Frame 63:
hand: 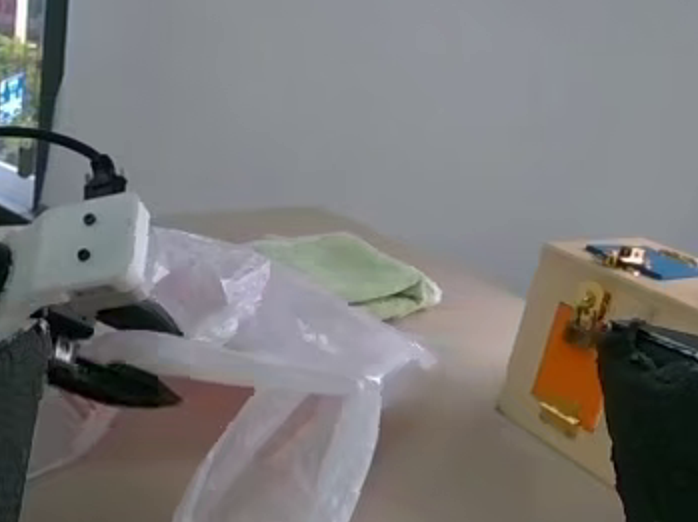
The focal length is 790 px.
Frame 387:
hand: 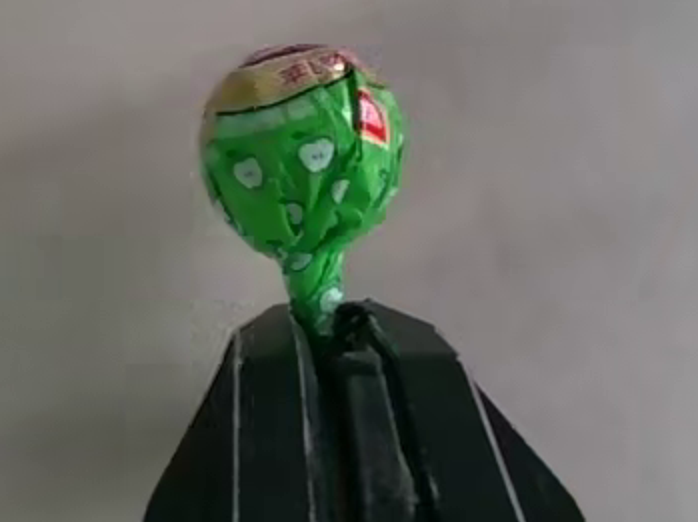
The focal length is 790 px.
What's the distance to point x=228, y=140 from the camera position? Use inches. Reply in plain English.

Roughly 3.5 inches.

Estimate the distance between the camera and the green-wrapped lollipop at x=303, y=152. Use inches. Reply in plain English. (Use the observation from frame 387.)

3.4 inches.

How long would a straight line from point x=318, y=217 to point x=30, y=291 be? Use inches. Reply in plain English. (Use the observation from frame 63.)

It's about 22.1 inches.

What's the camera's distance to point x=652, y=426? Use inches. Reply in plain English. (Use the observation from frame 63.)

It's 3.6 inches away.

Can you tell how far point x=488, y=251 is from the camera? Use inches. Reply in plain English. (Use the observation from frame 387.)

It's 5.0 inches away.

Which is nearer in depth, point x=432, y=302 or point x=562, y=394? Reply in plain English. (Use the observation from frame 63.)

It looks like point x=562, y=394 is nearer.

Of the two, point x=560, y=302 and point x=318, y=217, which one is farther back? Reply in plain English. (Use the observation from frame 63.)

It would be point x=318, y=217.

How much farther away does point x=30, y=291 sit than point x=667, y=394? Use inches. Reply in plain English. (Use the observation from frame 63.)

It's 9.4 inches farther away.

